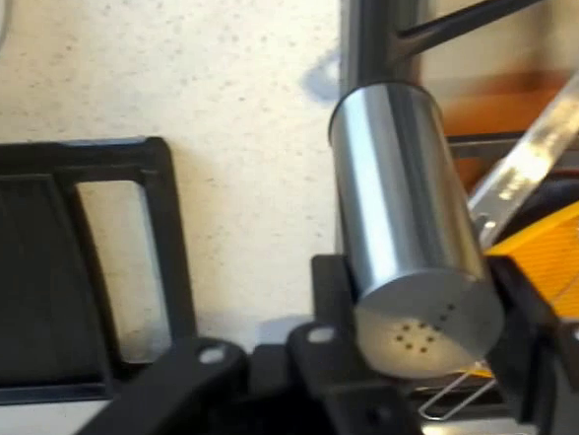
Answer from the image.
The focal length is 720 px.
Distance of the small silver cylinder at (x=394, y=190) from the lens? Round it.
Approx. 16 cm
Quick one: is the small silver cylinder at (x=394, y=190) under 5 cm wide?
Yes
